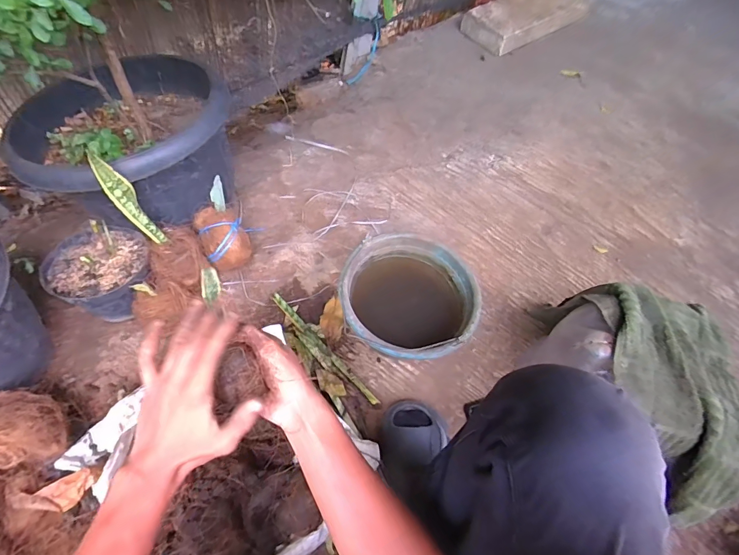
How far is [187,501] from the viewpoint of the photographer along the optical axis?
0.551 meters

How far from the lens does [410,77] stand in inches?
58.54

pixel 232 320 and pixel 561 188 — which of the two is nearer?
pixel 232 320

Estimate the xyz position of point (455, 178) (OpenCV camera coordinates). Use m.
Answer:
(0.241, -0.277, 1.062)

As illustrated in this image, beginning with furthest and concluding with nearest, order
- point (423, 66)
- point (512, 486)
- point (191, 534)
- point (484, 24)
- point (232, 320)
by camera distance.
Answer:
1. point (423, 66)
2. point (484, 24)
3. point (191, 534)
4. point (232, 320)
5. point (512, 486)

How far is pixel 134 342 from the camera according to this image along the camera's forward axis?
74.7 cm

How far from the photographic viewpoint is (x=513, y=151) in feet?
3.592

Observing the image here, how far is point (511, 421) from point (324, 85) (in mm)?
1392

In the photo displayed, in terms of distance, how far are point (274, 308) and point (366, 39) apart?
1.018m

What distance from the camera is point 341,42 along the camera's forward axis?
50.57 inches

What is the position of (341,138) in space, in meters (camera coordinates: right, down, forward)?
(-0.089, -0.436, 1.195)

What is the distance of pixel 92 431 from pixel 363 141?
0.950 m

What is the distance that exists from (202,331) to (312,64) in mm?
1218

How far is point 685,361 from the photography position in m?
0.522

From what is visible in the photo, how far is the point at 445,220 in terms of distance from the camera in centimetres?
98.3

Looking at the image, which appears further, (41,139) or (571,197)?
(571,197)

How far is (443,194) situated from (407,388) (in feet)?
1.796

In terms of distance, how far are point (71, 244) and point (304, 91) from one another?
2.952ft

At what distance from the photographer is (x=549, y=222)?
100.5 centimetres

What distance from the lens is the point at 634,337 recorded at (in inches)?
21.33

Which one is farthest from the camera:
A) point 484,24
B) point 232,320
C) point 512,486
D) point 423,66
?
point 423,66

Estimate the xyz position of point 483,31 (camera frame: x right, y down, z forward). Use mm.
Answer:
(404, -868, 1341)

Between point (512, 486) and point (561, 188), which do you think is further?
point (561, 188)
